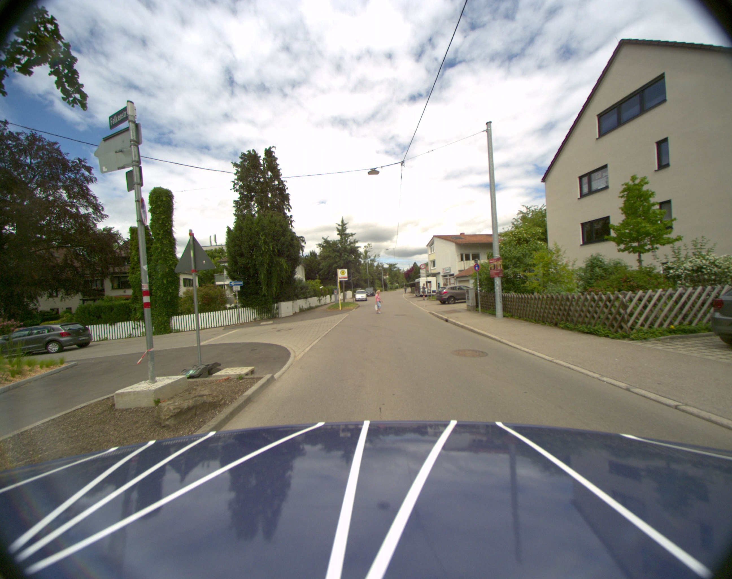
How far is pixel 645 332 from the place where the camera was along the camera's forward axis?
6038 millimetres

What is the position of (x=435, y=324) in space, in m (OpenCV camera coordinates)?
(3.49, 1.62, 13.16)

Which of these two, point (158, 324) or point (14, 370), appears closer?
point (14, 370)

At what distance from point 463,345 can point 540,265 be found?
190 inches

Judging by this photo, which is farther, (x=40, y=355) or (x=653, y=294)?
(x=40, y=355)

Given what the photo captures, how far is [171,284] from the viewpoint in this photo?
1607 centimetres

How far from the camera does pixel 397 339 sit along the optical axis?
9275 mm

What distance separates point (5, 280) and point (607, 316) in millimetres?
37395

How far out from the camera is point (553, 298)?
8253 millimetres

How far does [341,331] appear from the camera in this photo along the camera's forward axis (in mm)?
11350

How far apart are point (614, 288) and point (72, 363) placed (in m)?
18.3

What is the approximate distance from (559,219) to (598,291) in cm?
1177

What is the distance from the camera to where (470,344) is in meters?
7.98

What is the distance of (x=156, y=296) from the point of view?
1580 cm

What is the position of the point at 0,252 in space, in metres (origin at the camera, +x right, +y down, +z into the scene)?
(-31.35, -3.43, 21.97)

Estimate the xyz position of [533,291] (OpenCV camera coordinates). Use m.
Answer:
(6.51, -0.03, 10.08)

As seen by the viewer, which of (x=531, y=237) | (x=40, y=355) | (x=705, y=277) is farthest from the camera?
(x=531, y=237)

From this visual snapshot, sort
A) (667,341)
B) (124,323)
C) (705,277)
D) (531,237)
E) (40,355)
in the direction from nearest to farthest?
1. (667,341)
2. (705,277)
3. (40,355)
4. (124,323)
5. (531,237)

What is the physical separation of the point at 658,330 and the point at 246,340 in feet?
43.8

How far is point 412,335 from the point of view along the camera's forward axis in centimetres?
986

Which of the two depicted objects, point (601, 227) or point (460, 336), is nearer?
point (460, 336)

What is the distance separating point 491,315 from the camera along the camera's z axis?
41.3 feet

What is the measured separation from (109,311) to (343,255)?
1651 cm
